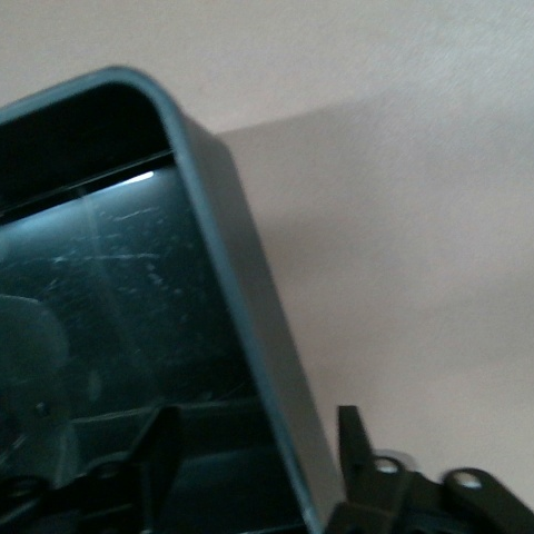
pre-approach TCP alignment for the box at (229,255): Left by 0.1 in, up by 2.8 in.
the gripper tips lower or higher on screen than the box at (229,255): Lower.
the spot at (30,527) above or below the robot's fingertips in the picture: Below.
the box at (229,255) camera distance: 3.9 in.
